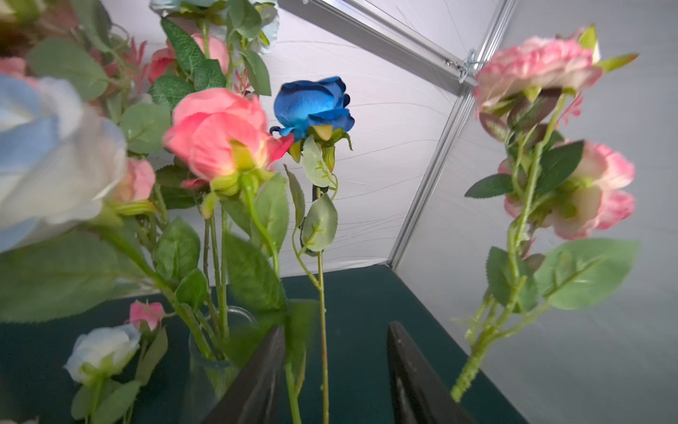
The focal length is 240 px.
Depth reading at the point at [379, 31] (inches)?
17 inches

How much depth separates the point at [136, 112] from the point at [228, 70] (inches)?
3 inches

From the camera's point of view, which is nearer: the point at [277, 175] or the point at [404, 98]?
the point at [277, 175]

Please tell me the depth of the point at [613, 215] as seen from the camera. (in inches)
6 inches

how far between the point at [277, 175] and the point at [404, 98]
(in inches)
20 inches

